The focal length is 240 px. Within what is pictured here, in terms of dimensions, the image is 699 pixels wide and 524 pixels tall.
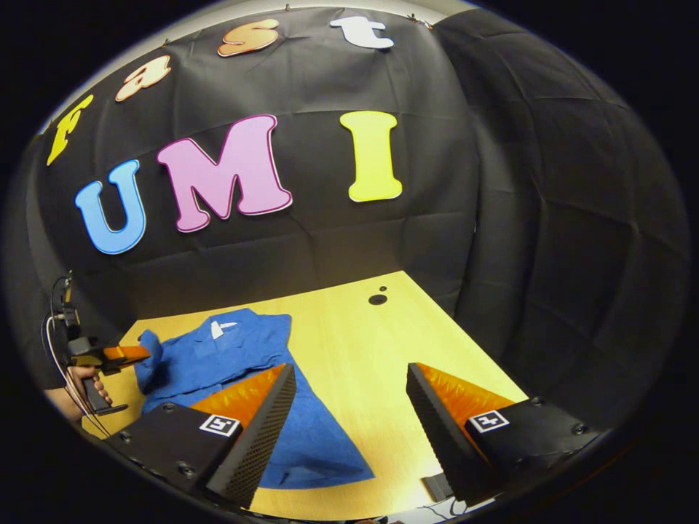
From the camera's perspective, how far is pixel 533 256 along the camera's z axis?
1.920ft

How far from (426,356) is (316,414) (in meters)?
0.249

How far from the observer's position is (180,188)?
19.10 inches

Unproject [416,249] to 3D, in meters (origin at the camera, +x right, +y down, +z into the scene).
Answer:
(0.232, -0.051, 0.784)

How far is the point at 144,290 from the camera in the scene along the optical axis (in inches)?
23.24

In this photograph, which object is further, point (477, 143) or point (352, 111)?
point (477, 143)

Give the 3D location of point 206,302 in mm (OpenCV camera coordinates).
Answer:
(-504, 160, 696)

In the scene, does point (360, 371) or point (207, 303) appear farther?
point (207, 303)

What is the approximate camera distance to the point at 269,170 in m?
0.541

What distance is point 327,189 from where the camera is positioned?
2.001 ft

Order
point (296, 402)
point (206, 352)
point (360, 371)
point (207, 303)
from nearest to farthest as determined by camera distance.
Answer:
point (296, 402), point (360, 371), point (206, 352), point (207, 303)

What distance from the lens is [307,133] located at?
20.45 inches

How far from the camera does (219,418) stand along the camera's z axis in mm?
61

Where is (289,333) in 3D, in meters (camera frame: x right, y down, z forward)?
(-0.153, 0.208, 0.554)

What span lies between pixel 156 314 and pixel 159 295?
127mm

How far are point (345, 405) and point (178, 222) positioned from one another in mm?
677

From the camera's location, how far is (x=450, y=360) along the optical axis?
1.290ft

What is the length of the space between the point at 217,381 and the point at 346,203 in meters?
0.620

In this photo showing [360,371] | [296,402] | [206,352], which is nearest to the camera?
[296,402]

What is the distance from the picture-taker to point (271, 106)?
0.456m

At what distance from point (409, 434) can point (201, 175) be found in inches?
31.06

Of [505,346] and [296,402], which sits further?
[505,346]

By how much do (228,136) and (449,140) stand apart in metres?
0.659
